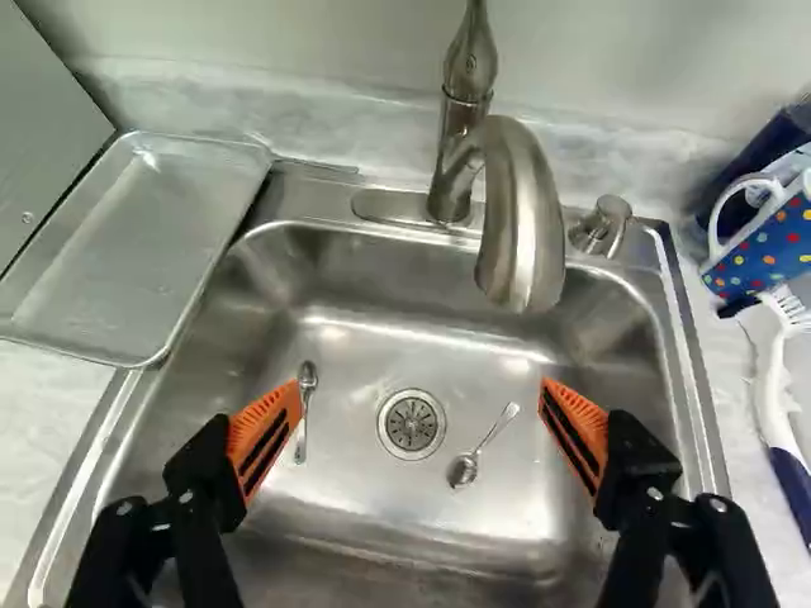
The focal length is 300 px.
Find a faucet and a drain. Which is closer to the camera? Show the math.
Faucet: pixel (522, 260), depth ~ 16.2 cm
Drain: pixel (409, 417), depth ~ 51.8 cm
Comparison: 16.2 < 51.8
Closer to the camera: faucet
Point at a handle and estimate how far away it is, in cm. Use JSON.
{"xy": [762, 177], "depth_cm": 29.1}
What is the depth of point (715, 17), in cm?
26.8
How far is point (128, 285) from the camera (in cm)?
35.2
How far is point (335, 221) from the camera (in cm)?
40.7
